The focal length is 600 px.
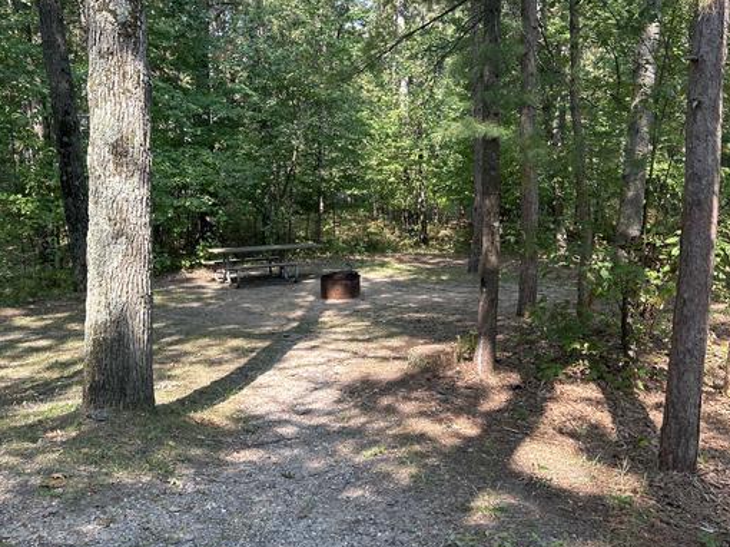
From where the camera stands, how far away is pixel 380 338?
27.3ft

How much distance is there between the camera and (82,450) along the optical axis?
428cm

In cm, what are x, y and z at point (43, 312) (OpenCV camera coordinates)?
(-531, 64, 1018)

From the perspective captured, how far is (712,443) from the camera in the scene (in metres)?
5.17

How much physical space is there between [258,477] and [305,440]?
31.0 inches

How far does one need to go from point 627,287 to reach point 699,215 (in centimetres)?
188

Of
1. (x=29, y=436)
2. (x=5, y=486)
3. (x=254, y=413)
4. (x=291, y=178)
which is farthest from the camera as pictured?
(x=291, y=178)

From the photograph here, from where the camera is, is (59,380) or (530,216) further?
(530,216)

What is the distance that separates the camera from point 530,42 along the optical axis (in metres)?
7.62

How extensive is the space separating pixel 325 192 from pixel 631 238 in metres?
12.7

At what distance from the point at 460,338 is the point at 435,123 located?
11.9 meters

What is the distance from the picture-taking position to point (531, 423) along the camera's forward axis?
5486 millimetres

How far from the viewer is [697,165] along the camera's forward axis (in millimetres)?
4108

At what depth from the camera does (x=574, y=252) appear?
629cm

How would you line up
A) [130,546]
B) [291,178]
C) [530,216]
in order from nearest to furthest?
1. [130,546]
2. [530,216]
3. [291,178]

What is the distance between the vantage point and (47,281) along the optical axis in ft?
41.3

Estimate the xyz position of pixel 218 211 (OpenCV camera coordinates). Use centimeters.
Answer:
(-356, -153, 1475)

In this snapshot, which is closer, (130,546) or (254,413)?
(130,546)

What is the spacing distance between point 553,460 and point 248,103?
12.9 m

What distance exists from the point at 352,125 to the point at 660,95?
1131 cm

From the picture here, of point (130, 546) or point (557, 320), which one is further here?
point (557, 320)

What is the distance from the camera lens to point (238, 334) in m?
8.67

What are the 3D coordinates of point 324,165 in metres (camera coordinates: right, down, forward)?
(-1.12, -3.01, 16.68)
